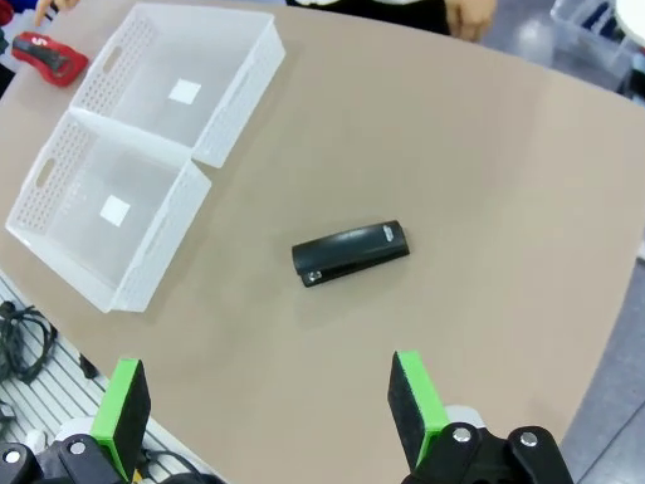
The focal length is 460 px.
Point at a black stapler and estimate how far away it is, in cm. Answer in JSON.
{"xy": [335, 255], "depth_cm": 45.1}
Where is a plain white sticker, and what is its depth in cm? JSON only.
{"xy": [115, 209], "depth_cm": 65.1}
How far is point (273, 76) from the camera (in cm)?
60.5
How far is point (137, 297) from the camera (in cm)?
55.0
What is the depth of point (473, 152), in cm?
46.3
